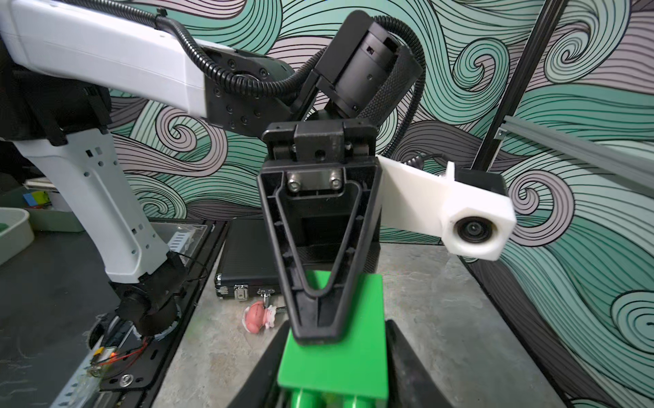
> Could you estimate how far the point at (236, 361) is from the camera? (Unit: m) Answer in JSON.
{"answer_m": 0.406}
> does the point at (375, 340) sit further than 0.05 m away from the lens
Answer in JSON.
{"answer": true}
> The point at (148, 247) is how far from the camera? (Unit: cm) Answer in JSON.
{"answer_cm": 34.5}
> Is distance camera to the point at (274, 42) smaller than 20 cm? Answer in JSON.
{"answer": false}
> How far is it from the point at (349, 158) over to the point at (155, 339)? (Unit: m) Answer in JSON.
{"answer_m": 0.496}
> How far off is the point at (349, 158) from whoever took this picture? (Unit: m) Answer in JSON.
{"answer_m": 0.136}
